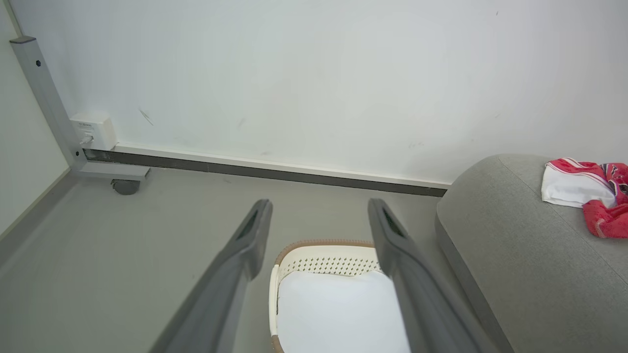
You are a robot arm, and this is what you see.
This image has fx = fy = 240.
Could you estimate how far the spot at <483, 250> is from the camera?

Maybe 0.530 m.

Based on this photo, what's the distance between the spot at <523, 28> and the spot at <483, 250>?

~0.584 m

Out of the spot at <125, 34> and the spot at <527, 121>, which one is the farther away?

The spot at <527, 121> is deeper.

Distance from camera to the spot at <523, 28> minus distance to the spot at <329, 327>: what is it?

0.129 m more distance.

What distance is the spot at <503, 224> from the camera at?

I'd say 0.491 m.

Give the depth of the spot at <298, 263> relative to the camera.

Maybe 0.502 m.

